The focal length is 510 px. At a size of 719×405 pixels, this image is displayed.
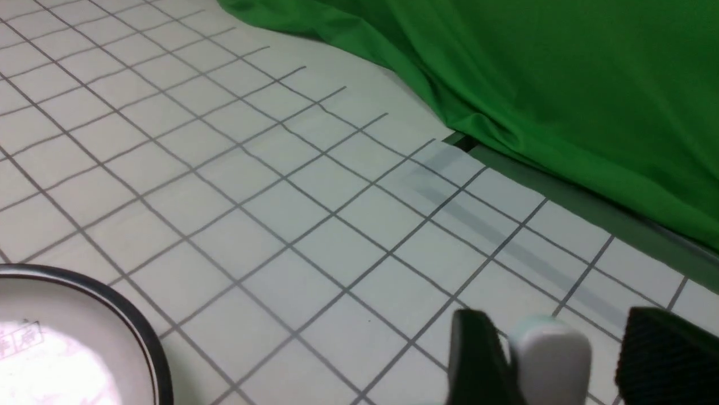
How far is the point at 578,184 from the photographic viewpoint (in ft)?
1.204

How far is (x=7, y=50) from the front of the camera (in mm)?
443

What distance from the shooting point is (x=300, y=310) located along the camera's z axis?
0.931 ft

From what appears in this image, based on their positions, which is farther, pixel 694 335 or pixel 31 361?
pixel 31 361

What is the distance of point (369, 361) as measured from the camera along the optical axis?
0.265 meters

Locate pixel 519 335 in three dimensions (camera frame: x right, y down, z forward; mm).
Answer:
(36, 30, 116)

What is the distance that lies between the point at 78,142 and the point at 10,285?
0.448 feet

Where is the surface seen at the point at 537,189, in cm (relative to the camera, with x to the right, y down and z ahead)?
(12.7, -0.9, 36.7)

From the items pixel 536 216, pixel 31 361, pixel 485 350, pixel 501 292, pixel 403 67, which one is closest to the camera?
pixel 485 350

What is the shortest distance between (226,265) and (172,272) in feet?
0.097

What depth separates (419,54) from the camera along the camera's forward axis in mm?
442

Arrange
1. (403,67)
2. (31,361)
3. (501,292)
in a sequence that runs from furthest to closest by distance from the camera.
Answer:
(403,67) → (501,292) → (31,361)

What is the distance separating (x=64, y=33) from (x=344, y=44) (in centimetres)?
24.9

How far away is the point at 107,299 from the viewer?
0.837 feet

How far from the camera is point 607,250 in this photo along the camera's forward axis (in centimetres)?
33.1

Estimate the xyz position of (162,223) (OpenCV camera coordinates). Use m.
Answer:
(-0.121, 0.013, 0.321)

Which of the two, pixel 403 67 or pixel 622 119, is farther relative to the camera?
pixel 403 67

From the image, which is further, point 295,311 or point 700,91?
point 700,91

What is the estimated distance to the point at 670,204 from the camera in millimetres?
340

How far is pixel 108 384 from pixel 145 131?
20.0 cm

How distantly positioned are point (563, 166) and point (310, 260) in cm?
19.5

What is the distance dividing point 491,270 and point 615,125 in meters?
0.142

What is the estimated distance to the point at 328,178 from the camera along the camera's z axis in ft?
1.185
